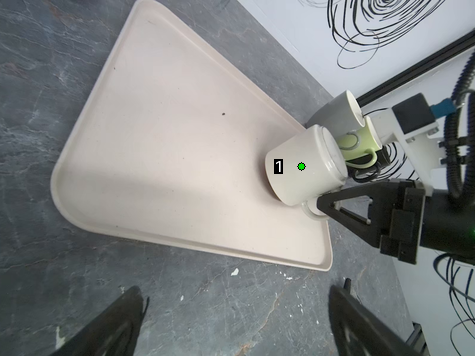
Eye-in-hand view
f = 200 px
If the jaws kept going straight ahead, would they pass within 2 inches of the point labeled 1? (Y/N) N
